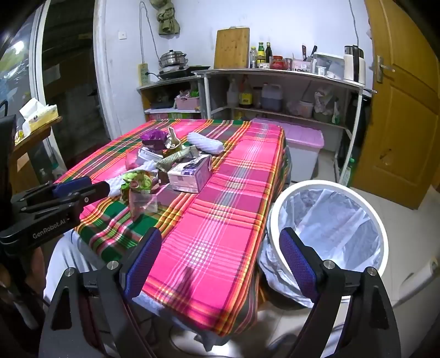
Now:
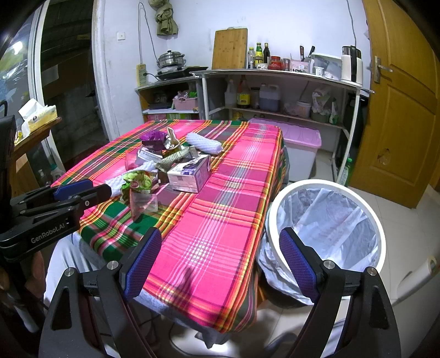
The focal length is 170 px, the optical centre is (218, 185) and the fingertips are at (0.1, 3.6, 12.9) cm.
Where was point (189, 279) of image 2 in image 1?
[188, 281]
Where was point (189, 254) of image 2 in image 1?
[188, 255]
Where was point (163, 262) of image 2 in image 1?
[162, 263]
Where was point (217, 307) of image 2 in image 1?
[217, 310]
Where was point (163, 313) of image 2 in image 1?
[162, 315]
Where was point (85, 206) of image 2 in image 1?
[84, 203]
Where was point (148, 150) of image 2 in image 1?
[148, 150]
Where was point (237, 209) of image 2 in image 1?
[238, 210]
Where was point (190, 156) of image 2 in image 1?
[190, 156]
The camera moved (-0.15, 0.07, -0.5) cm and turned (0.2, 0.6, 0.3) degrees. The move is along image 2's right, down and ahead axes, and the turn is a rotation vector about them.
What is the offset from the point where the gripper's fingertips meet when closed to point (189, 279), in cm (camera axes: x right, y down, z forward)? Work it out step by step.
Match in image 1: (188, 281)
Lens distortion: too large to triangulate
Depth: about 15.9 cm
Right of the camera: about -3.1 cm
Down from the camera: about 10.1 cm
Offset = (right, down, depth) - fingertips = (-3.1, 10.1, 15.9) - (0.1, 3.6, 12.9) = (-3.2, 6.5, 3.0) cm
Between the fingers? no
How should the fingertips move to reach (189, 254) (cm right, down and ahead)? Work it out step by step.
Match in image 1: (188, 255)
Lens distortion: small
Corrected for the turn = (188, 255) rotated by (-0.2, -0.6, -0.3) degrees = (186, 256)
Disparity in x = 186 - 189 = -3 px, too small to triangulate
Depth: about 18.6 cm
Right of the camera: about -3.5 cm
Down from the camera: about 8.1 cm
Offset = (right, down, depth) - fingertips = (-3.5, 8.1, 18.6) - (0.1, 3.6, 12.9) = (-3.6, 4.5, 5.7) cm
Between the fingers? no
